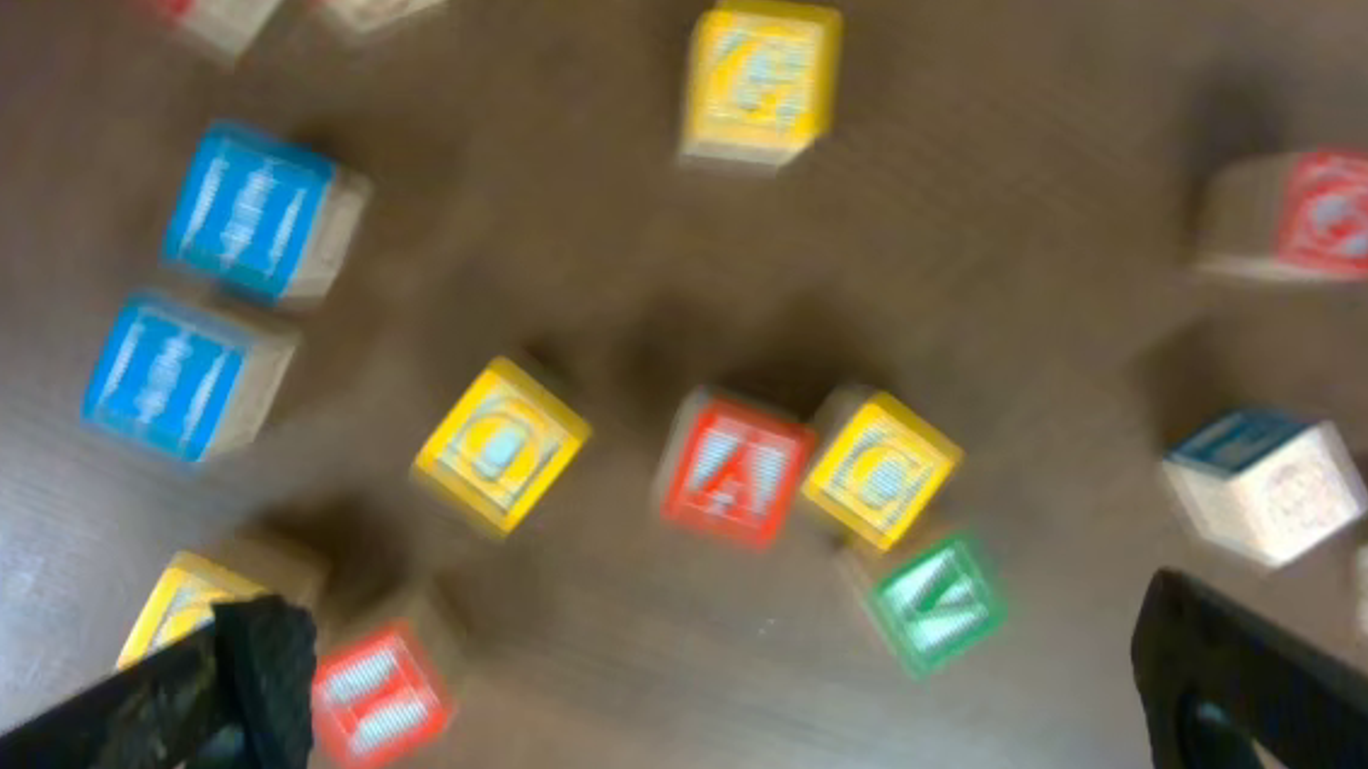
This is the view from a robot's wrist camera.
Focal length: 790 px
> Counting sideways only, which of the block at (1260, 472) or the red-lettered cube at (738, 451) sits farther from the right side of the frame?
the red-lettered cube
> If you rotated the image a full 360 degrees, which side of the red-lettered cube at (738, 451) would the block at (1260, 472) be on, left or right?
right
